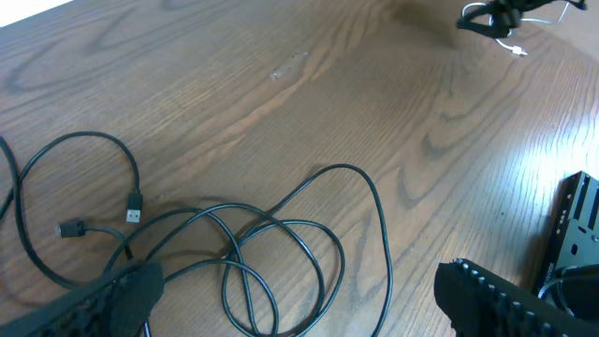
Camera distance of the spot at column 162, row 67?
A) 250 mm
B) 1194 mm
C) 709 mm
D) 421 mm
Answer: D
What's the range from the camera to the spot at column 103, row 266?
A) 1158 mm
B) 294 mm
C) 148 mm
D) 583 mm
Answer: B
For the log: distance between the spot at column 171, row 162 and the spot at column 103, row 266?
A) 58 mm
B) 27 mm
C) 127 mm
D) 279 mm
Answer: C
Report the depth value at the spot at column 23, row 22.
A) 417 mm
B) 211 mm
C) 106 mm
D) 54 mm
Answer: A
